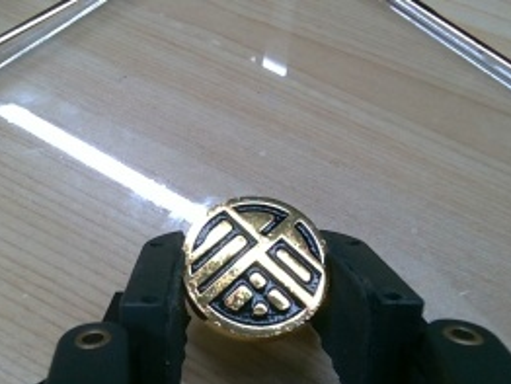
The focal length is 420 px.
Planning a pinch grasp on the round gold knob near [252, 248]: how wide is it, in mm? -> ~30 millimetres
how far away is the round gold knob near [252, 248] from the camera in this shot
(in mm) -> ~92 millimetres
